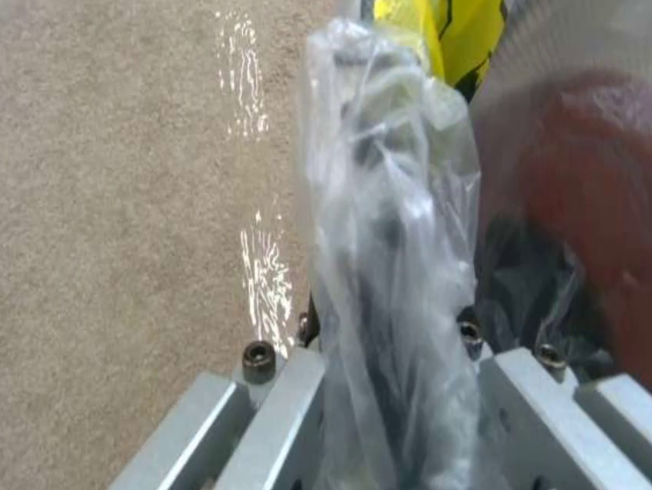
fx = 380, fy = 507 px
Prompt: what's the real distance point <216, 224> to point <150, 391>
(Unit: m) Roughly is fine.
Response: They're about 0.11 m apart.

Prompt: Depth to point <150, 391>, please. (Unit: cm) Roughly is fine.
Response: Its depth is about 30 cm.

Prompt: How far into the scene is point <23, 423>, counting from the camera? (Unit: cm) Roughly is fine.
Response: Somewhere near 30 cm.

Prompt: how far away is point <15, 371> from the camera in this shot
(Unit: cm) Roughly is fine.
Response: Roughly 31 cm from the viewpoint.

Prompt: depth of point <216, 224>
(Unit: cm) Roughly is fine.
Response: About 33 cm.

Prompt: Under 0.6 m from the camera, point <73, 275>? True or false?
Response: true

